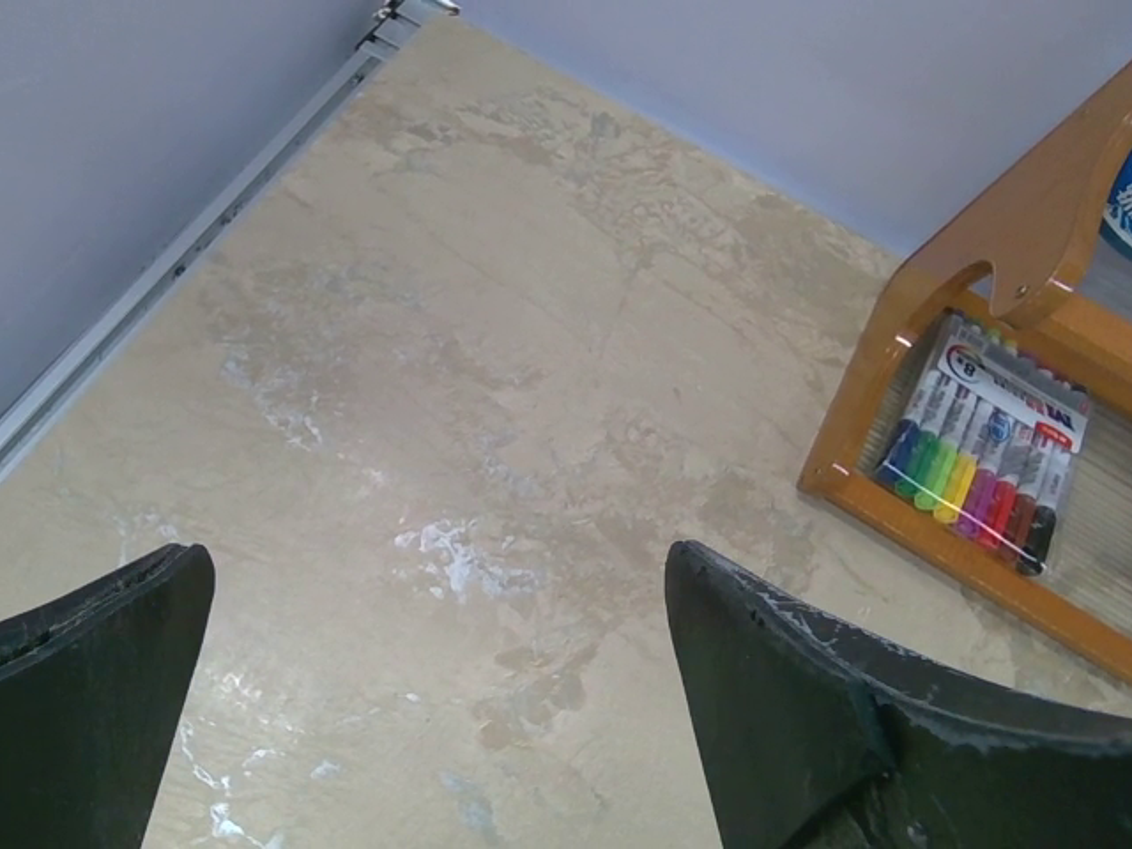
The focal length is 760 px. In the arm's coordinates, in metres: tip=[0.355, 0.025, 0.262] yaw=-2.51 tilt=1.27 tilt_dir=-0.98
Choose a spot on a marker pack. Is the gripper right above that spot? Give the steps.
Marker pack: pixel (986, 437)
Where the gripper would land: (386, 693)
Offset right in the image ≈ 0.335 m
Offset up in the image ≈ 0.140 m
Image right, in the arm's axes = (cos(yaw), sin(yaw)) = (cos(-2.51), sin(-2.51)) = (-0.807, -0.590)
Image up, in the arm's axes = (-sin(yaw), cos(yaw)) = (0.590, -0.807)
Move = offset right × image right + offset up × image up = 0.335 × (-0.807, -0.590) + 0.140 × (0.590, -0.807) = (-0.188, -0.311) m
New position = tip + move = (0.355, 0.025) + (-0.188, -0.311) = (0.167, -0.286) m
Distance to move = √((-0.188)² + (-0.311)²) = 0.363 m
Lined up (within 0.02 m)? 0.363 ≥ 0.02, so no
